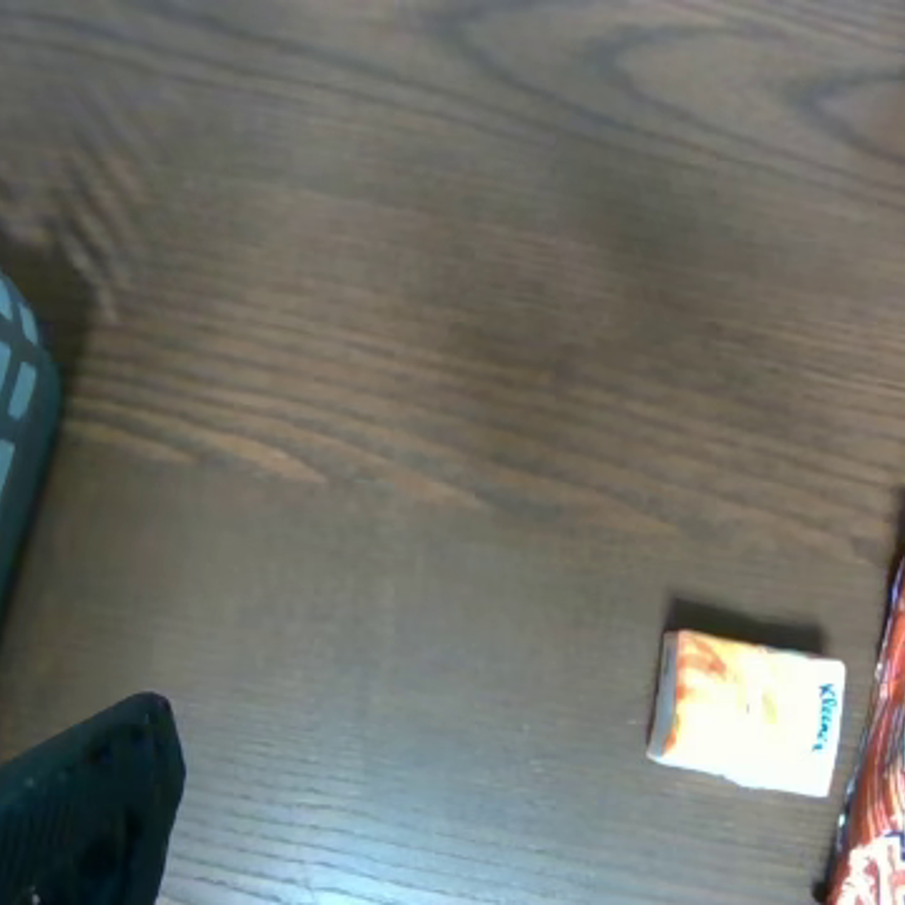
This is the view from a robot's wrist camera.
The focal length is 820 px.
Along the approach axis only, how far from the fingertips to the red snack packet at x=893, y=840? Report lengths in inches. About 6.1 inches.
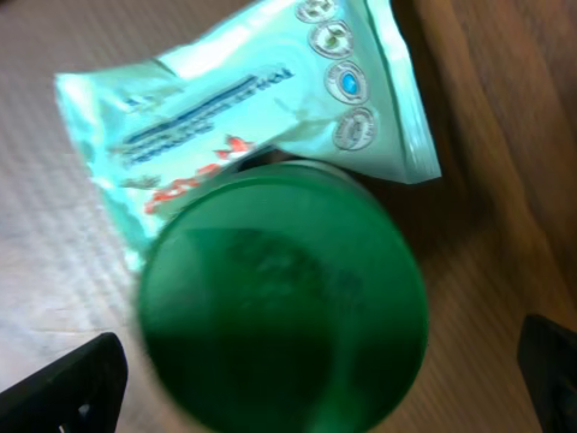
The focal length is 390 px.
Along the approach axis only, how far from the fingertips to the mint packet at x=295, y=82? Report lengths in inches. About 2.4 inches.
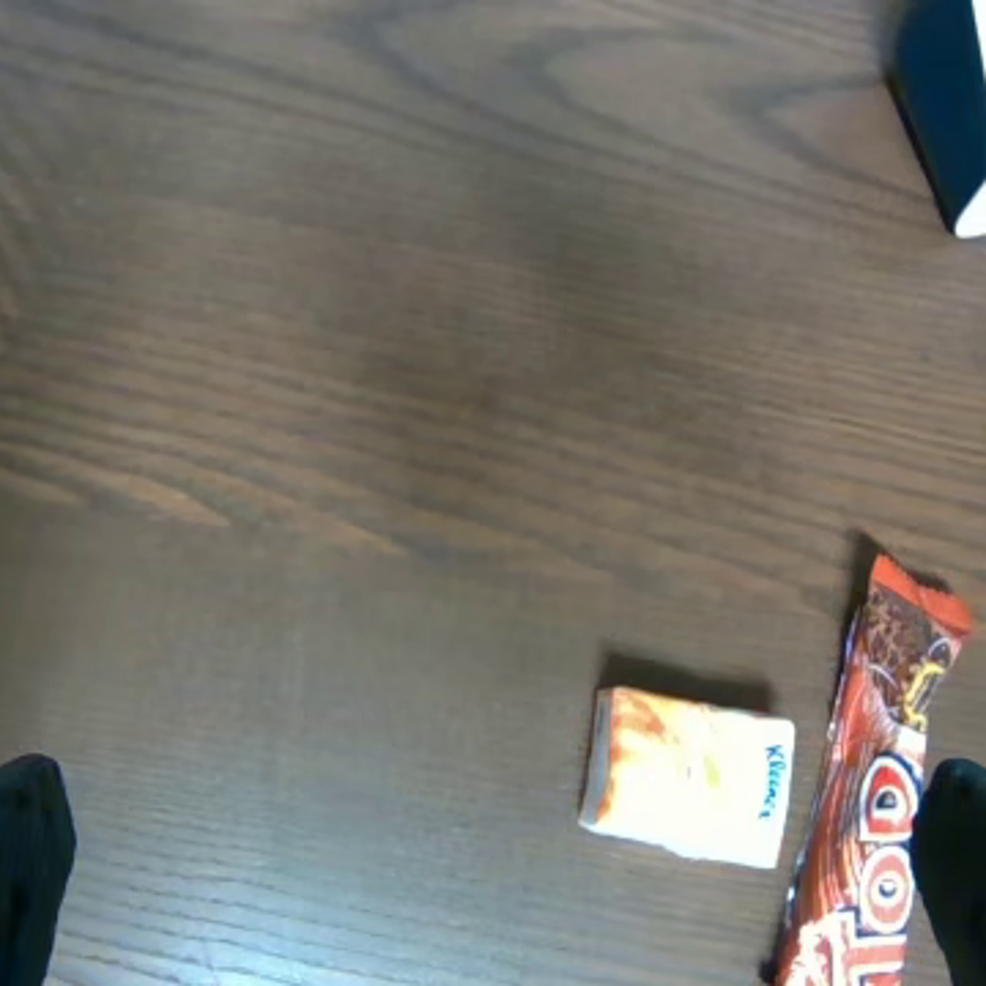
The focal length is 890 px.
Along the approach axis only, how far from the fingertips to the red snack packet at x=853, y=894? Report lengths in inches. About 6.3 inches.
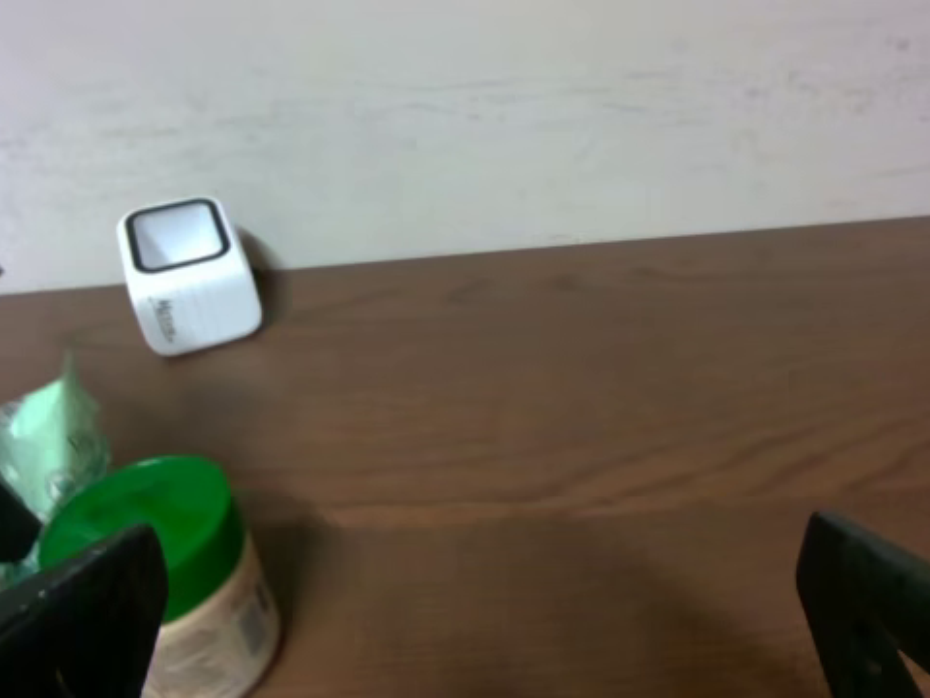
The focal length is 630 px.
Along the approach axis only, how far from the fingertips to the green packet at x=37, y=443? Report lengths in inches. About 5.2 inches.
